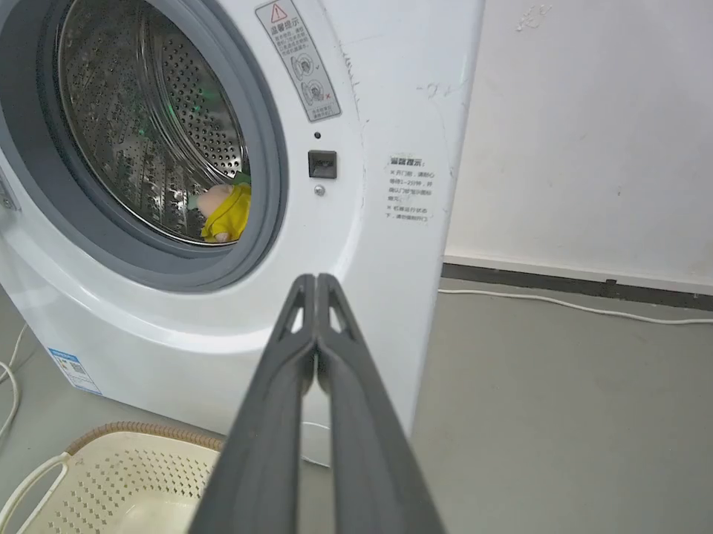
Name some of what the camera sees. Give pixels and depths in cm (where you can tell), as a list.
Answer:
- cream basket (131,475): 47.2 cm
- white cord (576,308)

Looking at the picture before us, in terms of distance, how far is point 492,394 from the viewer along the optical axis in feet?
2.204

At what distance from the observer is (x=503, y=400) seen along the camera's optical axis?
66.3 centimetres

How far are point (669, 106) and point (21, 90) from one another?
0.926 m

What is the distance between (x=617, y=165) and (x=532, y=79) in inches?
8.87

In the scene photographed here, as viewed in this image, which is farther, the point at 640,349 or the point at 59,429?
the point at 640,349

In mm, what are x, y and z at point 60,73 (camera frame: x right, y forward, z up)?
(-338, 364, 223)

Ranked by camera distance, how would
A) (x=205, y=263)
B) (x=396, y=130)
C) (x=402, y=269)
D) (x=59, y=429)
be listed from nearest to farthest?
(x=396, y=130)
(x=402, y=269)
(x=205, y=263)
(x=59, y=429)

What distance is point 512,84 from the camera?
673 mm

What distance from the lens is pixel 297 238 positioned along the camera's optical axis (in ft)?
1.069

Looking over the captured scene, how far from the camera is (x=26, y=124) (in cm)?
34.7

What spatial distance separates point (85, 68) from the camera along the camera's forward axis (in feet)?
1.244

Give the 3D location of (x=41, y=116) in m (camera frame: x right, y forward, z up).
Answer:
(-0.364, 0.367, 0.176)

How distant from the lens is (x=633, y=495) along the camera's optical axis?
54.4 cm

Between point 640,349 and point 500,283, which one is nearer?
point 640,349

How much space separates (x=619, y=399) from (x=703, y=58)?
22.01 inches

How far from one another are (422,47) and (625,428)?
68.8cm

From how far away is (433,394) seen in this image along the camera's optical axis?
66.9 centimetres
